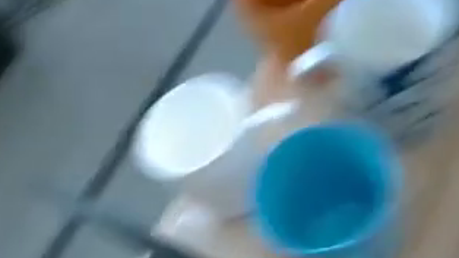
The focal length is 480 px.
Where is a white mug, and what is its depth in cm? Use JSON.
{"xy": [199, 150], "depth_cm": 31.7}
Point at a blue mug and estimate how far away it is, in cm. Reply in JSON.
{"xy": [329, 179], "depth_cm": 32.3}
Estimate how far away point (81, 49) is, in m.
2.199
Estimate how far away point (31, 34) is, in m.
2.427
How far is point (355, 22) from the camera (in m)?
0.312
